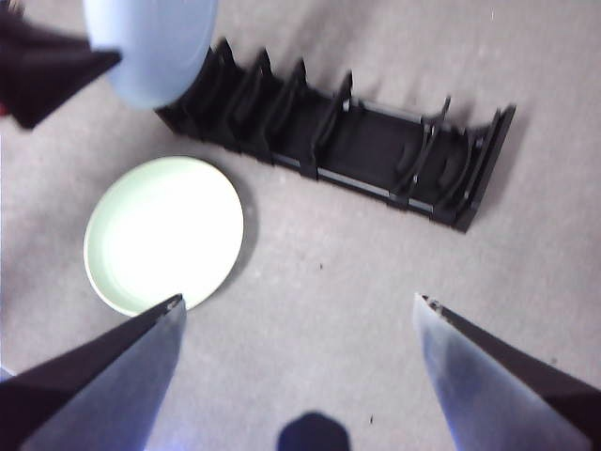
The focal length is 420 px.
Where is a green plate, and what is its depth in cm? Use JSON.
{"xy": [164, 236], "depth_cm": 52.9}
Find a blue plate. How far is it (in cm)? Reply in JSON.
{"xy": [151, 42], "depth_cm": 35.1}
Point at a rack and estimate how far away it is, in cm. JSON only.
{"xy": [347, 141], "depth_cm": 52.0}
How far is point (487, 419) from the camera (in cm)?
9.4
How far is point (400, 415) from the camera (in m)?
0.420
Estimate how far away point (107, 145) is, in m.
0.591
